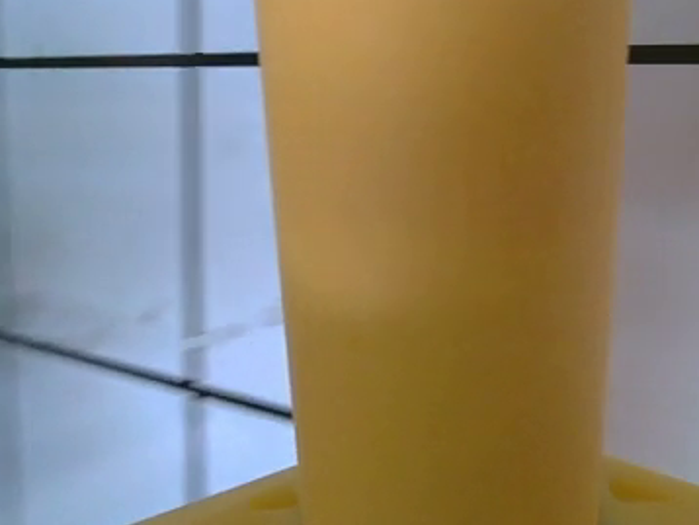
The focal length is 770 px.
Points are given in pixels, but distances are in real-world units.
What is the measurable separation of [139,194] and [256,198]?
4.9 centimetres

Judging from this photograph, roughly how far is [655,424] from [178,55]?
0.544 feet

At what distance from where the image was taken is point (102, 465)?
28.2 centimetres

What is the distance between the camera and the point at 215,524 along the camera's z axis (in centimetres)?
7.6

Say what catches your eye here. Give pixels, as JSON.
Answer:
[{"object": "sheet", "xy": [438, 123]}]

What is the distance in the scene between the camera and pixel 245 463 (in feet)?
0.790

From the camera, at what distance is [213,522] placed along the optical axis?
0.076m

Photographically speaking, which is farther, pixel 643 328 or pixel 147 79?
pixel 147 79

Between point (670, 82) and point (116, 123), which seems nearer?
point (670, 82)

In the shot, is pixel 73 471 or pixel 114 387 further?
pixel 73 471

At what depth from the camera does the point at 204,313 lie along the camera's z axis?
0.791ft

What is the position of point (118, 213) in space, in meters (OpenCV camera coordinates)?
(-0.074, -0.016, 0.257)

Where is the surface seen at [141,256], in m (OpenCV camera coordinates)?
(-0.065, -0.002, 0.254)

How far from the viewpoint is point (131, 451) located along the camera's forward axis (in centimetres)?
27.1

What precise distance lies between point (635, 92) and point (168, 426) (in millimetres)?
179

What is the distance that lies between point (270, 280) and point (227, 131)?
0.145 feet

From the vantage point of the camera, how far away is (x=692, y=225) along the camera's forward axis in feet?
0.504

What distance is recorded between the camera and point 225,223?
230 mm
